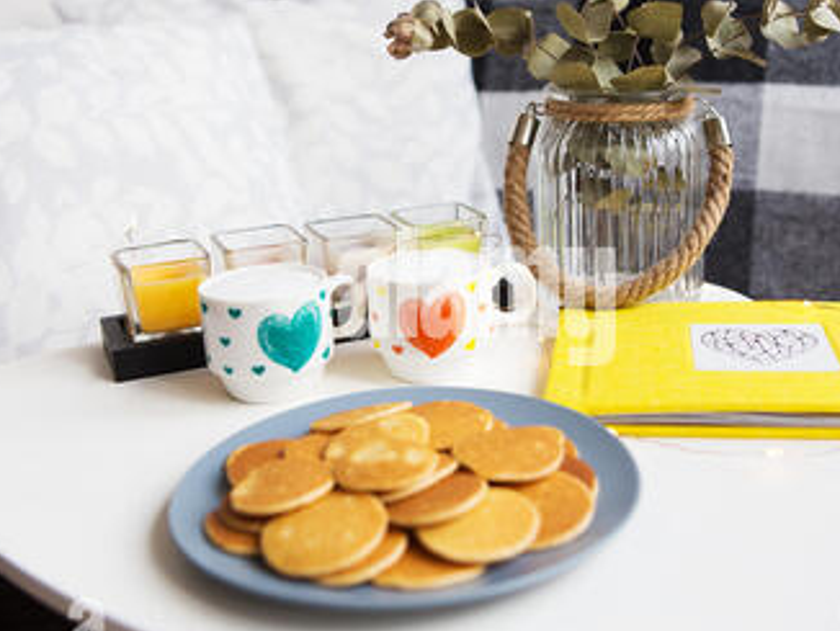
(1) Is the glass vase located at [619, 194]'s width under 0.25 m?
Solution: Yes
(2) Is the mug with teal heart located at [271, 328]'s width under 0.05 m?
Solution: No
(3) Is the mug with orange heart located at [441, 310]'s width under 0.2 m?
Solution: Yes
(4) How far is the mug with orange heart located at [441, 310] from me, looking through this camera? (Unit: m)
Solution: 0.985 m
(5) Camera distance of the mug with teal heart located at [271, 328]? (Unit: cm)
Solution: 94.9 cm
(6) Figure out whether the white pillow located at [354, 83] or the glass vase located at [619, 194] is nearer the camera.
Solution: The glass vase
